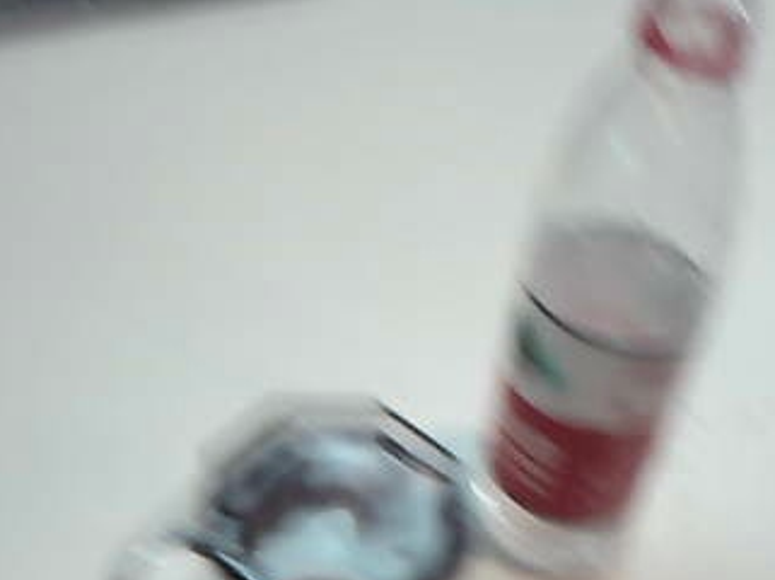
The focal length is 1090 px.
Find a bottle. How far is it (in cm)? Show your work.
Pixel: (636, 211)
Edge pixels: (535, 235), (711, 294)
Size in the image = sqrt((711 - 535)^2 + (294 - 235)^2) = 186 px
True size: about 6.0 cm
Distance from the camera = focal length * true size / size in the image = 1090 * 6.0 / 186 = 35.2 cm
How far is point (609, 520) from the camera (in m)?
0.42
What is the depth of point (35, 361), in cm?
47.5
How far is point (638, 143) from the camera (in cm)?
32.7
